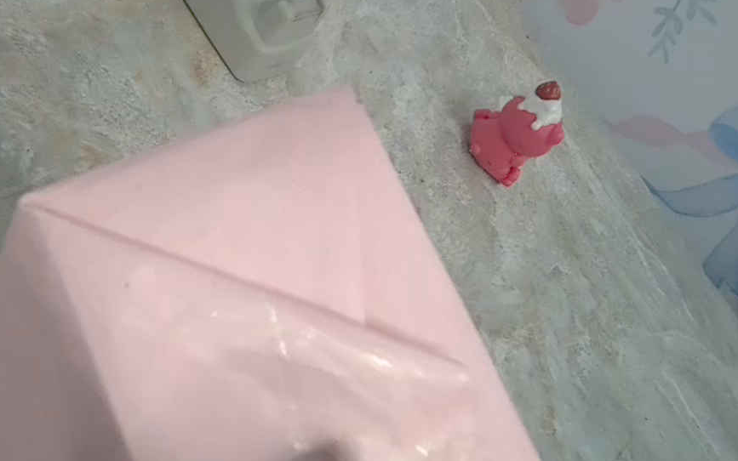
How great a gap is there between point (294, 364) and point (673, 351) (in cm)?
45.3

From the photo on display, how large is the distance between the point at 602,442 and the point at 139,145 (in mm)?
313

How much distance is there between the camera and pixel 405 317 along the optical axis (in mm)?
122

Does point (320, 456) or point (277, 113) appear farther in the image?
point (277, 113)

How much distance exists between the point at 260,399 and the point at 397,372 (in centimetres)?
2.9

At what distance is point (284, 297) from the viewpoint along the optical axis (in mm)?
101

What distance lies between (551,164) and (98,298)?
0.440 meters

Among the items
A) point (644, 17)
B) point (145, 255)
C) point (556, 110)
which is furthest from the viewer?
point (644, 17)

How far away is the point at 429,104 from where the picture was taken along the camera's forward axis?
0.405 m

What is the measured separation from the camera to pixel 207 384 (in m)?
0.087

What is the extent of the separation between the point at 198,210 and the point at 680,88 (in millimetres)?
581

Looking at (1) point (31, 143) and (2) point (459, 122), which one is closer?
(1) point (31, 143)

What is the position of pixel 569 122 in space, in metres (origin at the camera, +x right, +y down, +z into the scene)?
(0.156, -0.086, 0.530)

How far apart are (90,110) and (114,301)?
0.577ft

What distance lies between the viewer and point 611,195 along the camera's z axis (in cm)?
52.6

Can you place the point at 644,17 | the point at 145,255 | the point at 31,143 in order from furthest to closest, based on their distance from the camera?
the point at 644,17 > the point at 31,143 > the point at 145,255

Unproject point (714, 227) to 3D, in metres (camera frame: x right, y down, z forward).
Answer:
(0.292, -0.008, 0.615)

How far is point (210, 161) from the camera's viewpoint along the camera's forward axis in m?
0.102

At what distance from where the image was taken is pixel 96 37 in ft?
0.787

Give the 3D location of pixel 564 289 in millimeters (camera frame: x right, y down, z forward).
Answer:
(119, 34, 428)

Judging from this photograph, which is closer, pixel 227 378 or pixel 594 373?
pixel 227 378

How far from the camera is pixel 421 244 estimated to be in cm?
13.4

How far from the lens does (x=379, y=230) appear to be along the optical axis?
4.97 inches
